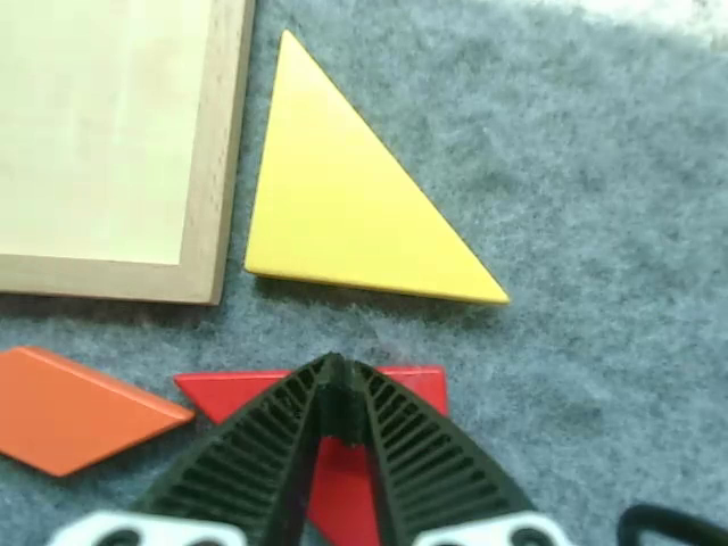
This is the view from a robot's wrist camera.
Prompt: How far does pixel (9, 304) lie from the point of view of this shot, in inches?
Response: 5 in

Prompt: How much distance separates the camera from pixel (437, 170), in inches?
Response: 6 in

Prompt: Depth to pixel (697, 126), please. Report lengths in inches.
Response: 6 in

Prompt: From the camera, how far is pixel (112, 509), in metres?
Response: 0.13 m

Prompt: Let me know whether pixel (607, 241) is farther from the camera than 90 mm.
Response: Yes

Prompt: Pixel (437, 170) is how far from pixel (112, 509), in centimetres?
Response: 12 cm

